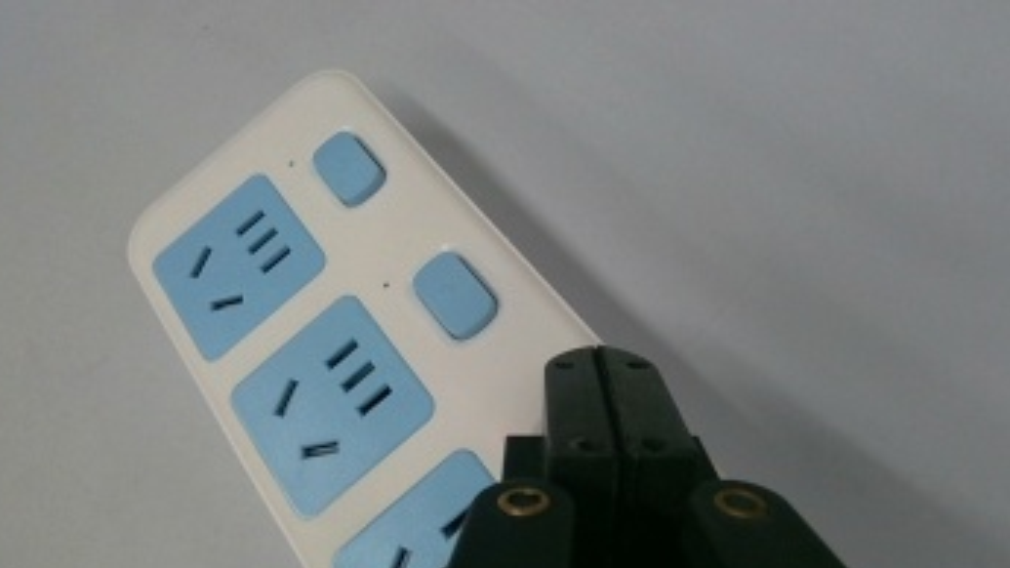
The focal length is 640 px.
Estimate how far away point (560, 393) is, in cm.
8.7
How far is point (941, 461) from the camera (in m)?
0.123
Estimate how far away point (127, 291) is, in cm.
18.4
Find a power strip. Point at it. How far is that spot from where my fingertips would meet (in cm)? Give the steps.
Where the fingertips would meet: pixel (579, 388), depth ≈ 11.2 cm
Power strip: pixel (305, 352), depth ≈ 13.0 cm
Ahead = object depth - fingertip depth = 13.0 - 11.2 = 1.8 cm
Right of the fingertips ≈ -5.4 cm
Down from the fingertips ≈ -0.6 cm
Distance = sqrt(ahead^2 + right^2 + down^2) = sqrt(1.8^2 + (-5.4)^2 + (-0.6)^2) = 5.7 cm
